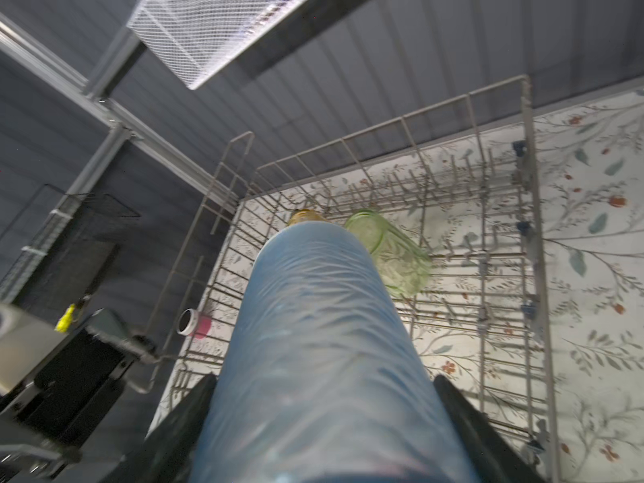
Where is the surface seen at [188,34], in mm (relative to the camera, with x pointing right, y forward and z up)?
(-193, 387, 280)

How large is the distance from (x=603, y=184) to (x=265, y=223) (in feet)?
2.301

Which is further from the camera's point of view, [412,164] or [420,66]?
[412,164]

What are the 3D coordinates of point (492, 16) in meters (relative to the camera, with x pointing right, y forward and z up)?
(0.246, 0.378, 0.303)

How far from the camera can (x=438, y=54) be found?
436 mm

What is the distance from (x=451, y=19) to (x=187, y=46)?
392 mm

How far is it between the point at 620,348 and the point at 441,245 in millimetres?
225

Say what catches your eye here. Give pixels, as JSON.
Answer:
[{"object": "blue tumbler", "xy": [322, 335]}, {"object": "dish rack", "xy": [535, 251]}]

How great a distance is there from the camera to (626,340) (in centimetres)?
28.2

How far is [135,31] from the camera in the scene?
1.301 feet

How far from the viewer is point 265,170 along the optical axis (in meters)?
0.824

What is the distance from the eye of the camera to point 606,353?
0.287 m

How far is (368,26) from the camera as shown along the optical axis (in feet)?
1.400

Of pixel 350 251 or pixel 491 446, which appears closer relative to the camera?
pixel 491 446

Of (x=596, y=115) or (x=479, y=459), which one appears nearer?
(x=479, y=459)

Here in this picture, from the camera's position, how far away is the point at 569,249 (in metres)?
0.343

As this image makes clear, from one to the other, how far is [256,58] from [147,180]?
1.658 feet

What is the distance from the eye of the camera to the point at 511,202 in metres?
0.410
